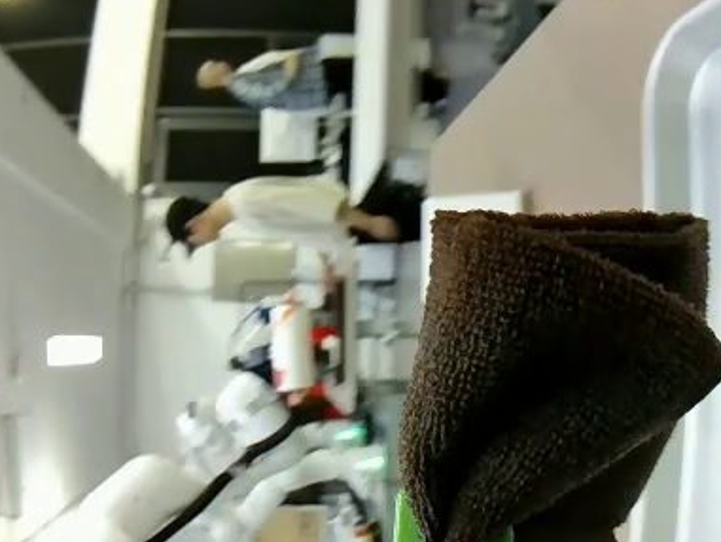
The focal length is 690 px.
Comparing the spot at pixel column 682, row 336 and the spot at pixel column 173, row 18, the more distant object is the spot at pixel column 173, row 18.
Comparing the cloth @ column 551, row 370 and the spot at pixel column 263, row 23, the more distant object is the spot at pixel column 263, row 23.
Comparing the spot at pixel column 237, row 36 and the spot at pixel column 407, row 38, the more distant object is the spot at pixel column 237, row 36.
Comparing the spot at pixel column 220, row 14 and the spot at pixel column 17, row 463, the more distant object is the spot at pixel column 220, row 14.
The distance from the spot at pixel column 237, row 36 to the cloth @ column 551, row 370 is 5.67 m.
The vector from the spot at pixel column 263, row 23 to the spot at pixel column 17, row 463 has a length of 3.82 m.
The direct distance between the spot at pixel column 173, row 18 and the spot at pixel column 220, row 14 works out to 0.40 m.
